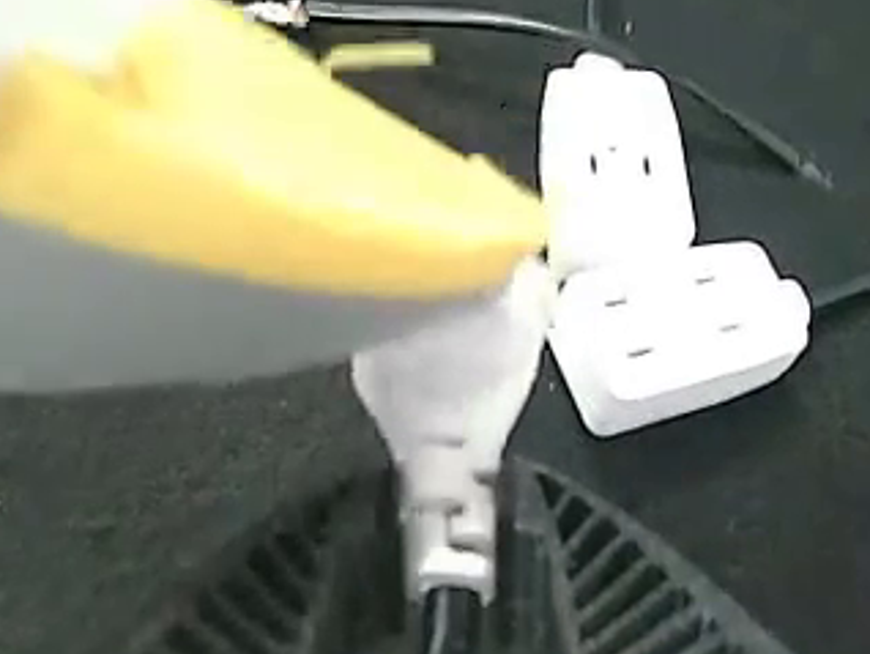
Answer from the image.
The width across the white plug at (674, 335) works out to 3.2 centimeters.
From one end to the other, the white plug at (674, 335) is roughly 5.4 centimeters.
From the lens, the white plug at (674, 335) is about 25.2 centimeters away.
